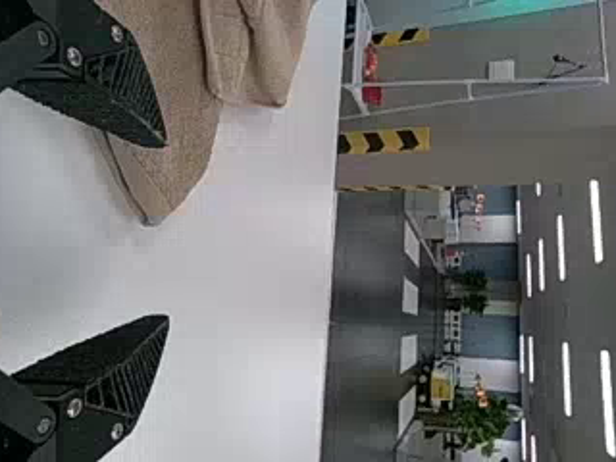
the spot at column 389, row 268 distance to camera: 5.613 m.
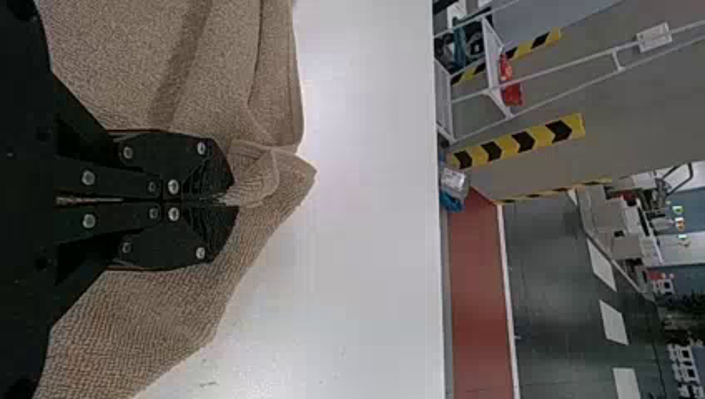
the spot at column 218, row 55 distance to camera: 0.243 m.
